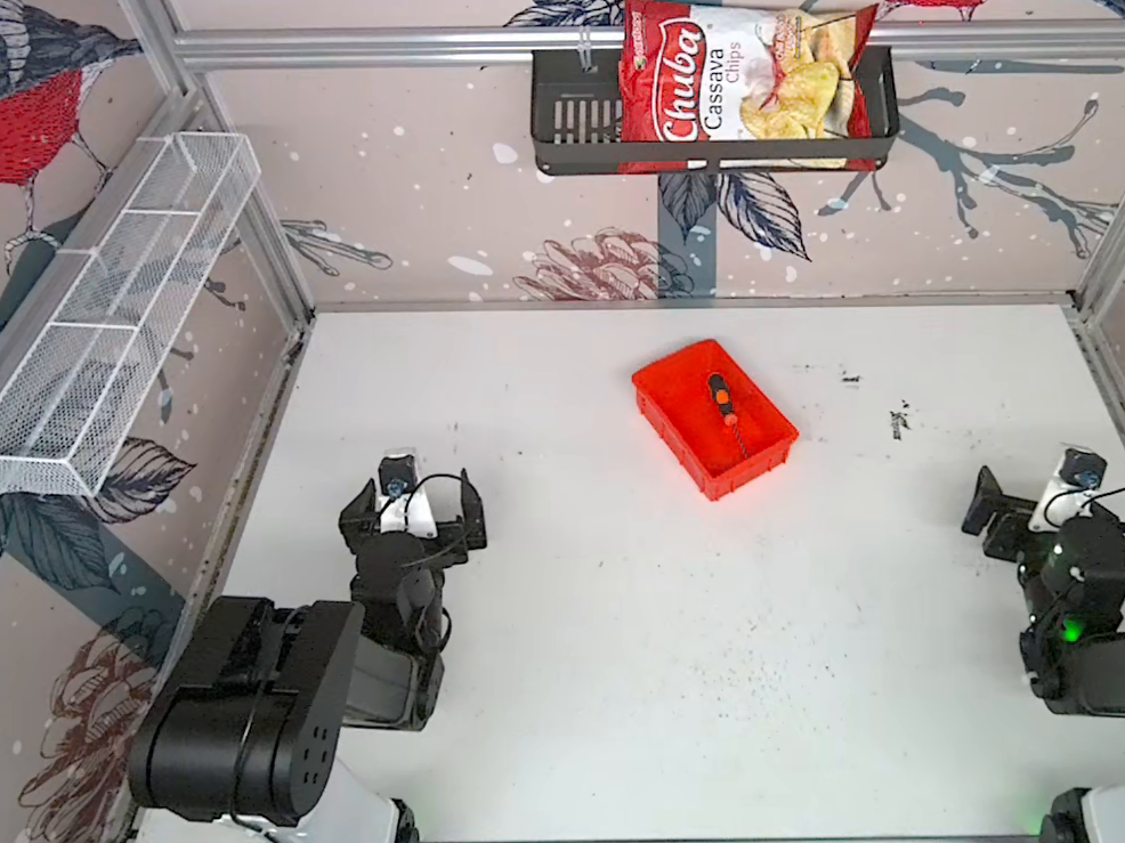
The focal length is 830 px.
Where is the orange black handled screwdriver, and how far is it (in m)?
(720, 390), 1.098 m
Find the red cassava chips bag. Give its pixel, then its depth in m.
(692, 71), 0.891 m
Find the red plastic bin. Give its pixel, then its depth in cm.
(676, 398), 108.8 cm
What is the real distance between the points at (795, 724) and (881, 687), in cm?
10.0
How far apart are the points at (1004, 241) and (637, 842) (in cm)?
92.2
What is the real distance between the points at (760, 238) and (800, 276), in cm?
9.3
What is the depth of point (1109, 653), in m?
0.645
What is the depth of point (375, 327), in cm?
125.2
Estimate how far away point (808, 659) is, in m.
0.893
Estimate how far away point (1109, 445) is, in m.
1.079
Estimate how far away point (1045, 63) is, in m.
0.992
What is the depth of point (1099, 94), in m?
1.024
